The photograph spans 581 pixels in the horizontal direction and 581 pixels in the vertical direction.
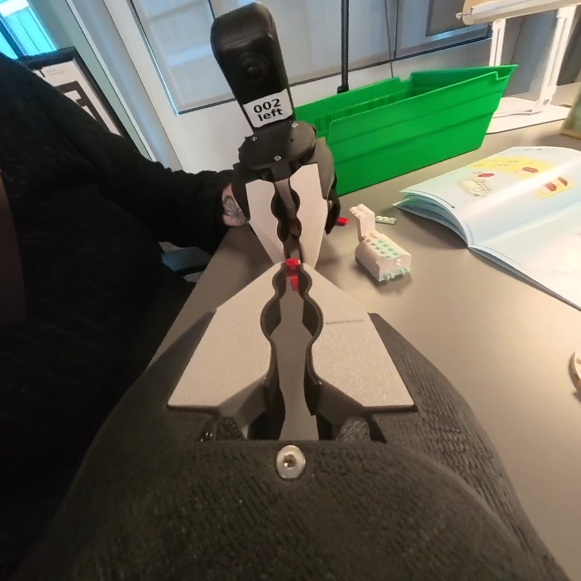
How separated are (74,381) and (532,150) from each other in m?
0.526

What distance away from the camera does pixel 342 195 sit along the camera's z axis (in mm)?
383

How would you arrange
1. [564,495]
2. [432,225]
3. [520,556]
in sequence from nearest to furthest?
[520,556] < [564,495] < [432,225]

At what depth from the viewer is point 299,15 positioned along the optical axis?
2.096 m

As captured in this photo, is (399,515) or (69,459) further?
(69,459)

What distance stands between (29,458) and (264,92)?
328mm

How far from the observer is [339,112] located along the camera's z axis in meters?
0.470

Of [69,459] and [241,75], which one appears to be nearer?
[241,75]

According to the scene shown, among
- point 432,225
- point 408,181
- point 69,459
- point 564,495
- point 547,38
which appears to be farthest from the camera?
point 547,38

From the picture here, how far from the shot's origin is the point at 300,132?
0.733ft

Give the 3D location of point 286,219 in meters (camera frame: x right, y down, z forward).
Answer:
(-0.003, -0.072, 0.252)

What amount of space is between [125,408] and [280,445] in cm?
4.2

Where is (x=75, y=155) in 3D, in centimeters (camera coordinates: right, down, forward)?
(-23.2, -14.7, 27.3)

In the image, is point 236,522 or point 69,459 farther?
point 69,459

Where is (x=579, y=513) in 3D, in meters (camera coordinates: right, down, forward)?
(0.126, 0.097, 0.109)

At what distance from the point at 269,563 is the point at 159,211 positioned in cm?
41.0

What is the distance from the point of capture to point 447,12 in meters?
1.017

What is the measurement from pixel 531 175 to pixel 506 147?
0.640ft

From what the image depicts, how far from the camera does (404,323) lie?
0.644 ft

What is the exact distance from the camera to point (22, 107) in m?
0.231

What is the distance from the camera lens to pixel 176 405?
6.5cm

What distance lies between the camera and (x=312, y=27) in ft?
6.991

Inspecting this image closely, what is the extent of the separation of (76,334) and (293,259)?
196 millimetres
